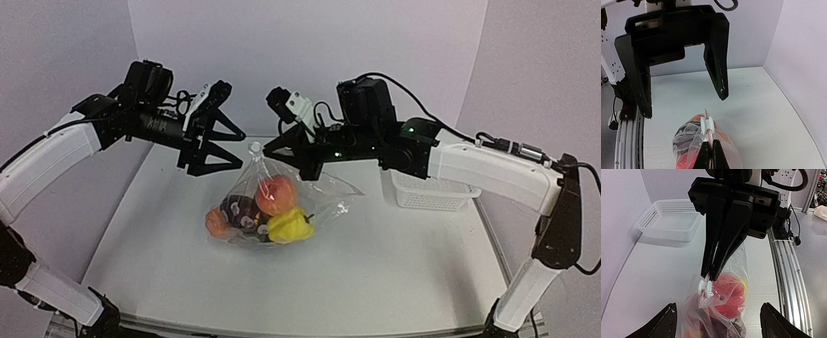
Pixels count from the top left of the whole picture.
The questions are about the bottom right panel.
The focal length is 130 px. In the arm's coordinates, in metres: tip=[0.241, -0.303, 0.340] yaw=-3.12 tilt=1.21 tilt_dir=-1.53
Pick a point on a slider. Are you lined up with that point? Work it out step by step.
Slider: pixel (704, 287)
Spot straight below the gripper: (725, 336)
Gap right in the image: about -0.013 m
Gap up in the image: about 0.024 m
Image right, in the arm's axes = (cos(yaw), sin(yaw)) = (cos(-3.12), sin(-3.12)) = (-1.000, -0.022)
Image up, in the arm's axes = (-sin(yaw), cos(yaw)) = (0.022, -1.000)
Move = gap right * image right + gap up * image up = -0.013 * (-1.000, -0.022) + 0.024 * (0.022, -1.000) = (0.014, -0.024) m
New position = tip + move = (0.241, -0.303) + (0.014, -0.024) = (0.255, -0.327) m
Distance to move = sqrt(0.014^2 + (-0.024)^2) = 0.028 m
Lined up (within 0.02 m)? 0.028 >= 0.02, so no
